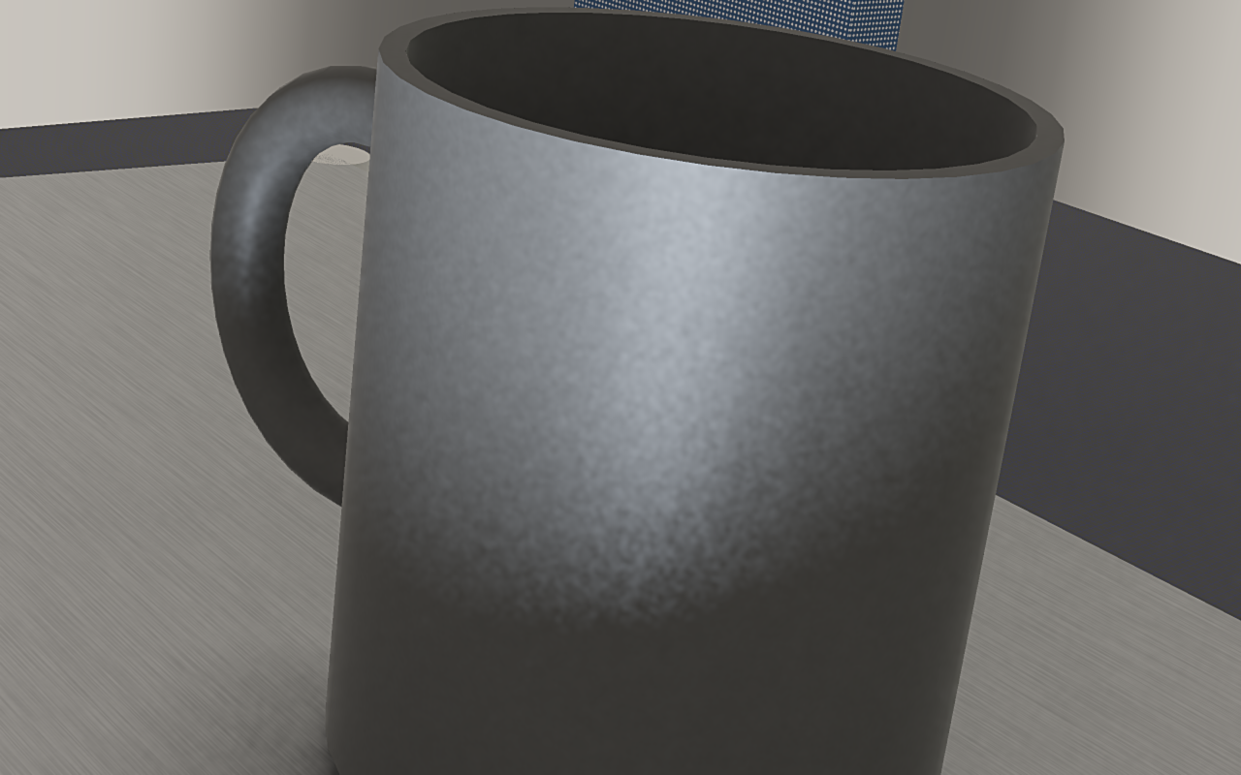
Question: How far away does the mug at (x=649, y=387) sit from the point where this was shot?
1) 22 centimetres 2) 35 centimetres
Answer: 1

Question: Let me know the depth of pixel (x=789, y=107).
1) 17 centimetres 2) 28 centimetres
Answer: 2

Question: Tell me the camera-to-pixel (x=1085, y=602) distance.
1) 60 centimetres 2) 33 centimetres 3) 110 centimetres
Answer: 2

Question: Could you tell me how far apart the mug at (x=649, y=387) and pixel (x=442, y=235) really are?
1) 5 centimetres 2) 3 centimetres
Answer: 2

